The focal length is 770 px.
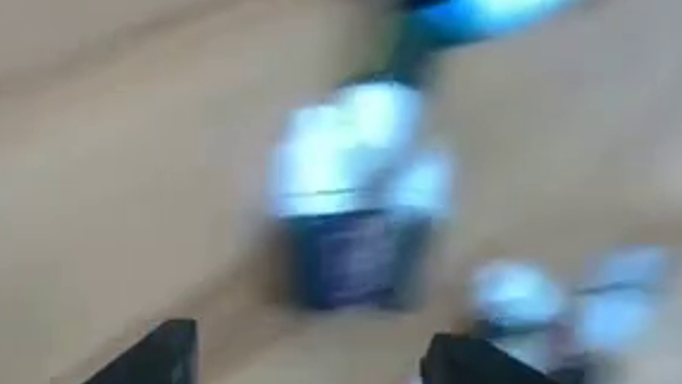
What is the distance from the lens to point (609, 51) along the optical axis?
286 mm

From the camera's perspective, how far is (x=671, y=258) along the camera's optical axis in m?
0.344

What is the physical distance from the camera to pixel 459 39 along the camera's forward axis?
18.5 centimetres

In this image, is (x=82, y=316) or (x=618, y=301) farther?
(x=618, y=301)

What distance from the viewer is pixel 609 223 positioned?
0.293 m

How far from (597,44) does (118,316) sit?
0.670 ft

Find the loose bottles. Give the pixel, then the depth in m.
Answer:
(349, 194), 0.167 m

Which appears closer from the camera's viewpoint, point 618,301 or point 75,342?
point 75,342

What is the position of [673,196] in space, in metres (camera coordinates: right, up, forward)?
(0.138, -0.002, 0.342)

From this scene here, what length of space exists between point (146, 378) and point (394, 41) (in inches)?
4.71

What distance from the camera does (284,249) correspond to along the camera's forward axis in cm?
16.5

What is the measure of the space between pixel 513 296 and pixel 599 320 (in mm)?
67

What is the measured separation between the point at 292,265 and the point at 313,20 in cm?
5.3

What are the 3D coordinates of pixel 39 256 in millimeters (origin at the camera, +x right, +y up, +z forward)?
(-50, -11, 122)

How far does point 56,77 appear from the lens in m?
0.125

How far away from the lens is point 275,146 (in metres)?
0.163

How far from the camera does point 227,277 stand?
154 mm
